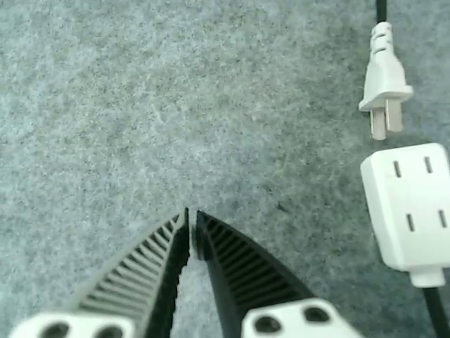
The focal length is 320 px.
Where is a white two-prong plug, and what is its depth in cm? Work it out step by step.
Position in the image: (387, 89)
Endpoints: (365, 78), (410, 85)
Apparent span = √((410 - 365)² + (85 - 78)²) = 46 px
Real span ≈ 2.0 cm
Distance = focal length · real span / apparent span = 320 · 2.0 / 46 = 13.9 cm
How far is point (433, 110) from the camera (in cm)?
15.1
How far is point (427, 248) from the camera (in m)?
0.123
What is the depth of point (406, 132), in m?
0.151
